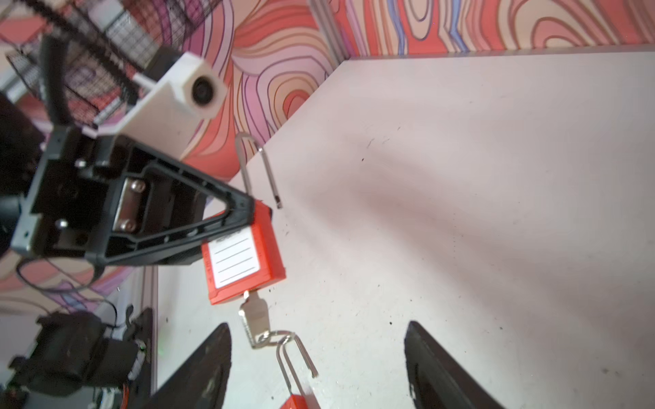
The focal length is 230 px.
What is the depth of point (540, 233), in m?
0.207
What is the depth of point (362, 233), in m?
0.305
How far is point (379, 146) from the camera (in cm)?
38.0
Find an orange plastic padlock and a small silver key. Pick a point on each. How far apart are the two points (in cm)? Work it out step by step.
Orange plastic padlock: pixel (244, 266), depth ~ 12.1 cm
Small silver key: pixel (253, 311), depth ~ 12.0 cm
Difference across the image ~ 2.2 cm
Depth difference = 12.1 - 12.0 = 0.1 cm
Distance = sqrt(difference across the image**2 + depth difference**2) = sqrt(2.2**2 + 0.1**2) = 2.2 cm
